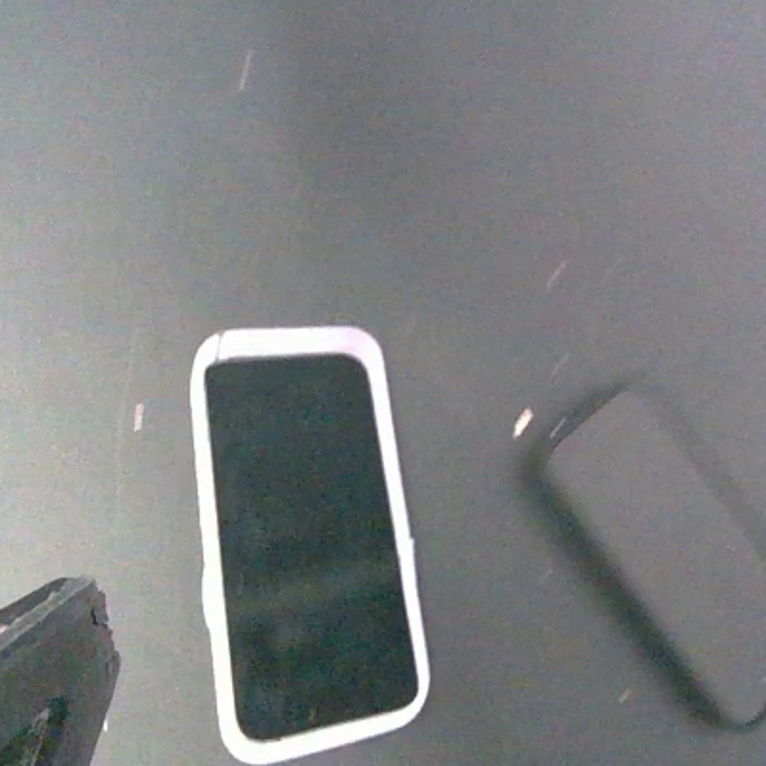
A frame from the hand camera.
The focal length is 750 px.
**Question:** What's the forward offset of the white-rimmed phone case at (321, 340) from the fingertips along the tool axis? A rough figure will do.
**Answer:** about 22 cm

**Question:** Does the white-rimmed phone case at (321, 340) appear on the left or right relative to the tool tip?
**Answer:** left

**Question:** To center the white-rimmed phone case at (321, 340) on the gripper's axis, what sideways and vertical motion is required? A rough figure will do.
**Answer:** left by 6 cm / down by 7 cm

